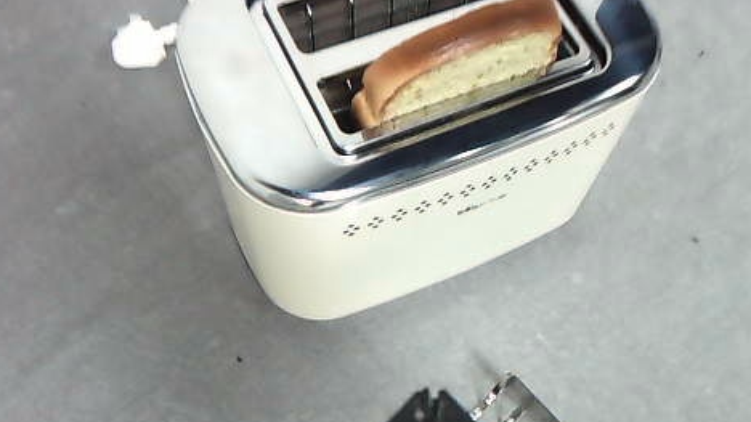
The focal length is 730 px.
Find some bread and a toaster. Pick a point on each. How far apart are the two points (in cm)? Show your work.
Bread: at (506, 40), depth ≈ 33.2 cm
Toaster: at (349, 217), depth ≈ 35.9 cm
Offset in the image plane ≈ 10.8 cm
Depth offset = 35.9 - 33.2 = 2.7 cm
Straight-line distance = √(offset in the image plane² + depth offset²) = √(10.8² + 2.7²) = 11.1 cm
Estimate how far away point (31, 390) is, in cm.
47.0
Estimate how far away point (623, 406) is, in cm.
50.3
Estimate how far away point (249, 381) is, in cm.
48.6
